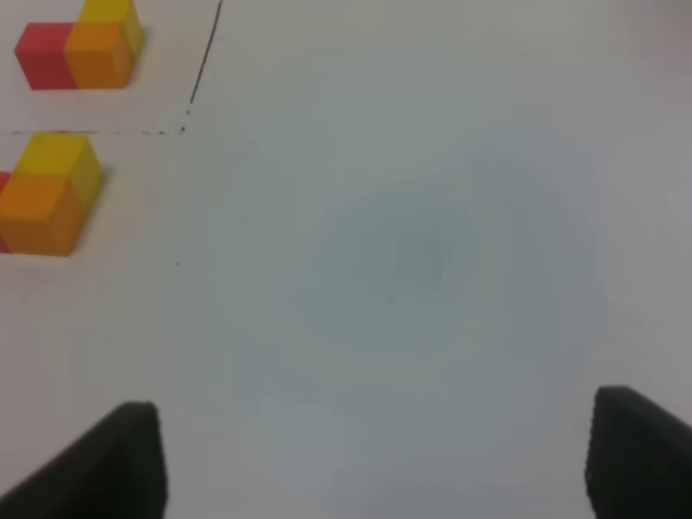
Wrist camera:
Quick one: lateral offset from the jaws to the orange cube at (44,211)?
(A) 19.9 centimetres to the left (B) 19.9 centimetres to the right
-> (A) 19.9 centimetres to the left
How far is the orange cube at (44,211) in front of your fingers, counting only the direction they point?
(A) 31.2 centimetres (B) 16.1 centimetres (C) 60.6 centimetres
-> (A) 31.2 centimetres
